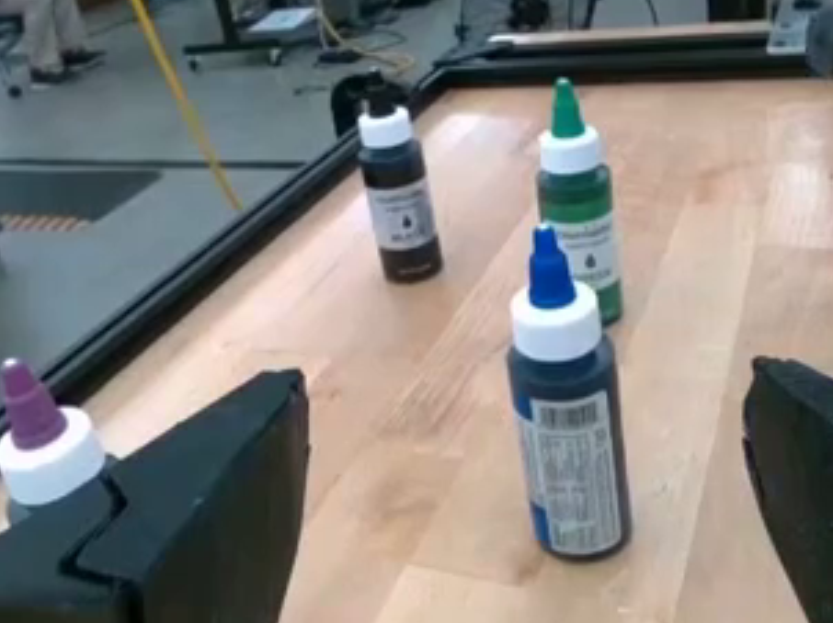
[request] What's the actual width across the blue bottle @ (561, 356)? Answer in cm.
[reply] 3.3
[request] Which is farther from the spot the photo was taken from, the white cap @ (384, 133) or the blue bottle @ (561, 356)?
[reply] white cap
